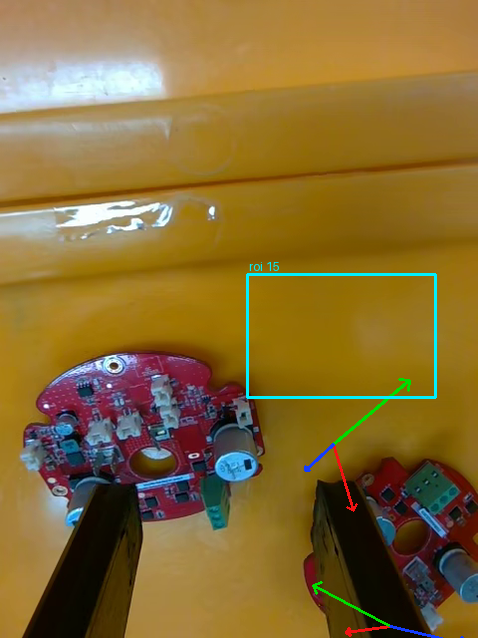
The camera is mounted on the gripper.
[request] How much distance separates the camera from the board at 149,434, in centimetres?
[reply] 15.4 centimeters
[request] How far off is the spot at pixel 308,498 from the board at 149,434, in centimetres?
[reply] 8.2 centimeters
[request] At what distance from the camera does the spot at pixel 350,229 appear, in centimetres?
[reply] 7.9 centimeters
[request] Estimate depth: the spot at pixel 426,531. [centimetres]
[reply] 18.6 centimeters
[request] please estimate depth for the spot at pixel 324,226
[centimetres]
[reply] 7.9 centimeters
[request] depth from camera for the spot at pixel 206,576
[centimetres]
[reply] 19.2 centimeters
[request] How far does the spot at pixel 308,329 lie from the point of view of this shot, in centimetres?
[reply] 15.4 centimeters
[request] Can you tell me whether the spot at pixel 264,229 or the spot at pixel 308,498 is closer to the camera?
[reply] The spot at pixel 264,229
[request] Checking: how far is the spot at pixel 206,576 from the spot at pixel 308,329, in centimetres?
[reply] 13.7 centimeters
